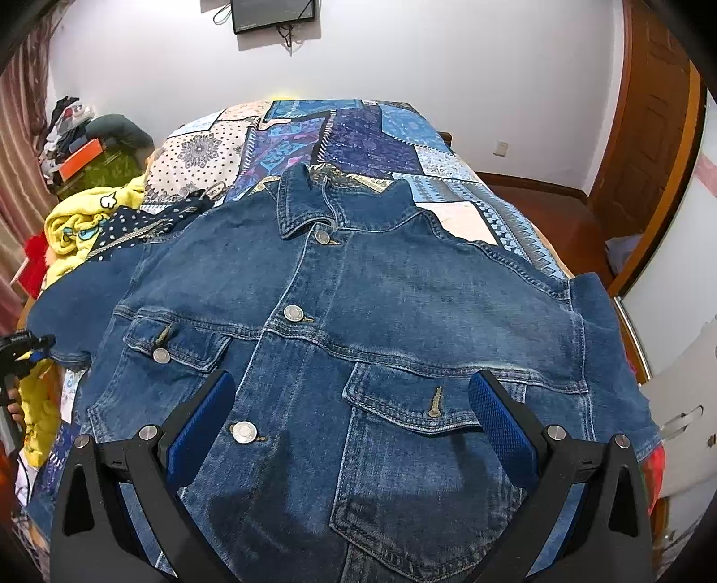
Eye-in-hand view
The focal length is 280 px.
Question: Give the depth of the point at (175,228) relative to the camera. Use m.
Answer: Close to 0.377 metres.

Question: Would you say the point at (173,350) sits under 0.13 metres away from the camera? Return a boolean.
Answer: false

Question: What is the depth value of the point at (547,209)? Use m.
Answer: The depth is 1.352 metres.

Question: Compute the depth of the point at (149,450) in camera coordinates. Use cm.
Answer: About 5.4 centimetres from the camera.

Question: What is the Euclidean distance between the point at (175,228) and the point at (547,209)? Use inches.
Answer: 73.5 inches or so.

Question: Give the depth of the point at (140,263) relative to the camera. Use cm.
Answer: It's about 28.7 centimetres away.

